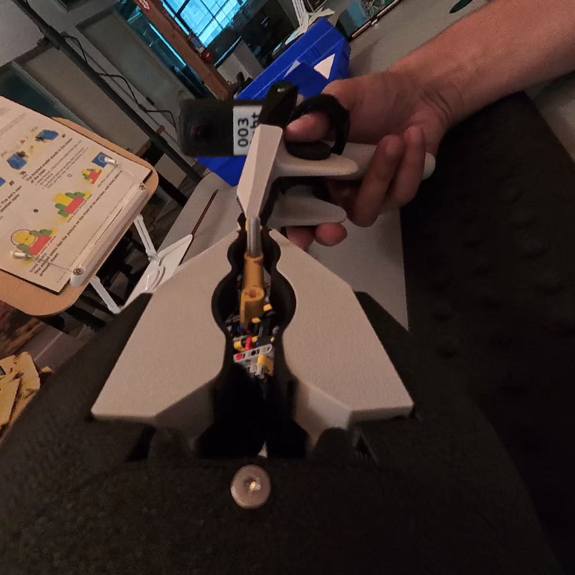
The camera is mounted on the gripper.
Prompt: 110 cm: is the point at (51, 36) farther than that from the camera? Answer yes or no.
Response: no

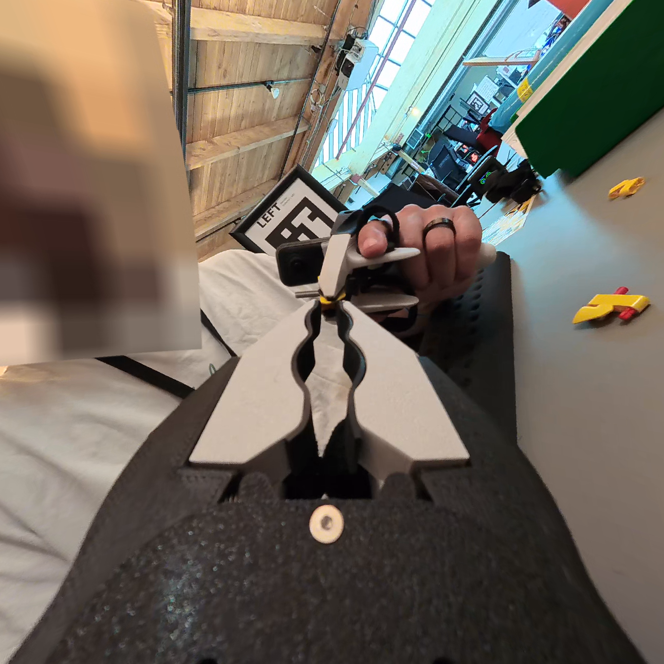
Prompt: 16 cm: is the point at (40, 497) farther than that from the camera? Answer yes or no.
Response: yes

